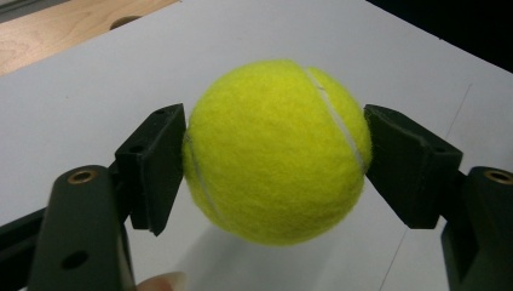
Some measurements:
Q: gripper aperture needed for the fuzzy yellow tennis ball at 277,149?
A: That'd be about 62 millimeters.
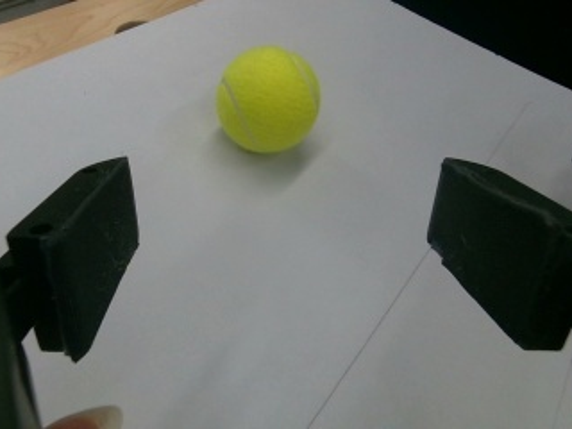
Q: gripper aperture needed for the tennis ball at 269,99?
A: That'd be about 62 millimeters.
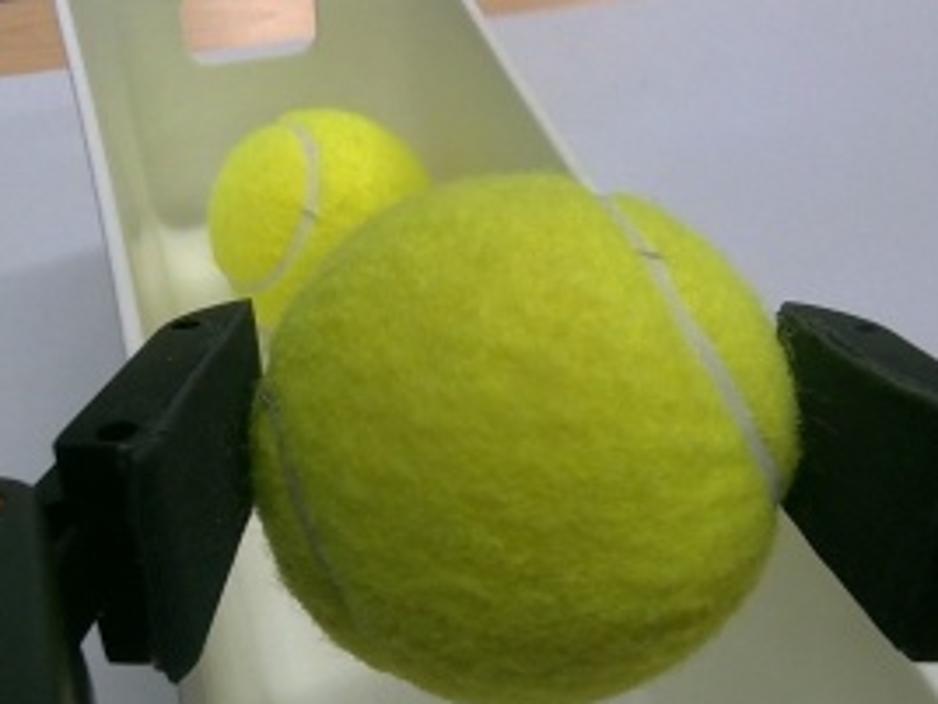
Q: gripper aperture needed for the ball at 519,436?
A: That'd be about 64 millimeters.
